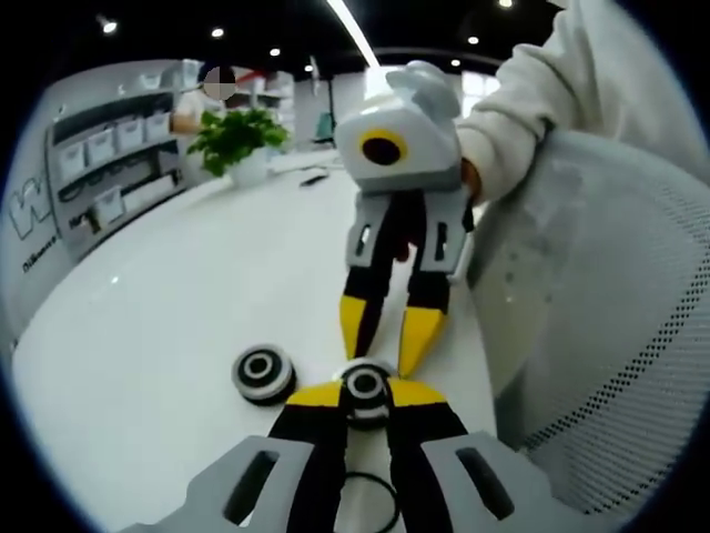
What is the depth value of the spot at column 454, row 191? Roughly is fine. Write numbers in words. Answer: Six inches.
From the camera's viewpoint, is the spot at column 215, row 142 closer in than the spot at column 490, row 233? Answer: No.
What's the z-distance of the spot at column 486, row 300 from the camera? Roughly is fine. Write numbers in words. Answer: Nine inches.
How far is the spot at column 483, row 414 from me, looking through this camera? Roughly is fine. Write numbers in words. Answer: Five inches.
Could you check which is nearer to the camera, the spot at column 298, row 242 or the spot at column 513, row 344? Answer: The spot at column 513, row 344.
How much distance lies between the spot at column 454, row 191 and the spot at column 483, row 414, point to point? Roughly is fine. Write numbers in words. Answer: Six inches.
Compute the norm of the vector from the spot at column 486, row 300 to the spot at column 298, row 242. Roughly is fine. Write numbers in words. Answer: Ten inches.
